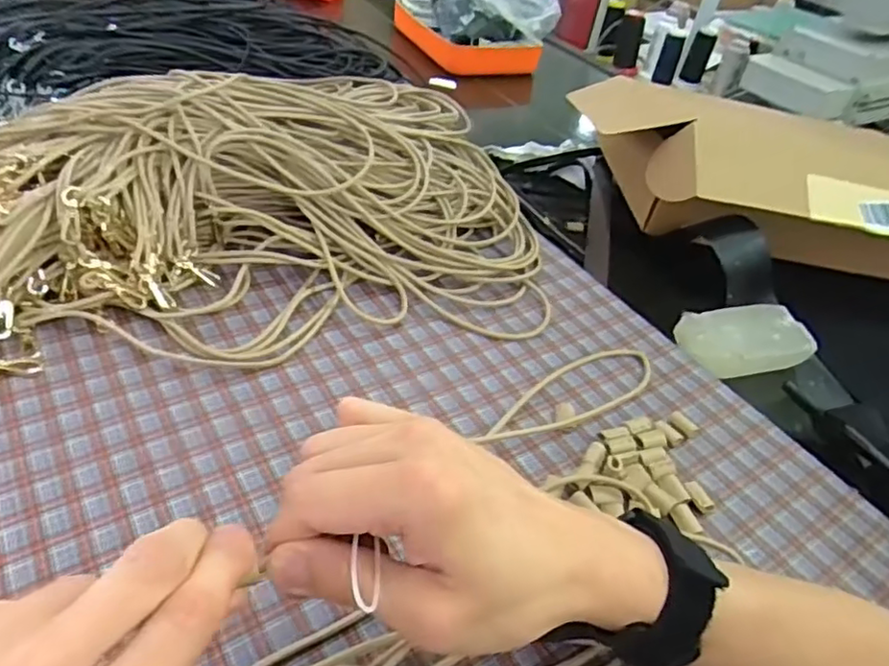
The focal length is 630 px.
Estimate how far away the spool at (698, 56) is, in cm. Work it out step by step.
Endpoints: (709, 29), (687, 83)
True size: about 11.5 cm
Size in the image = sqrt((709 - 687)^2 + (83 - 29)^2) = 58 px
Depth = focal length * true size / size in the image = 630 * 11.5 / 58 = 124.9 cm
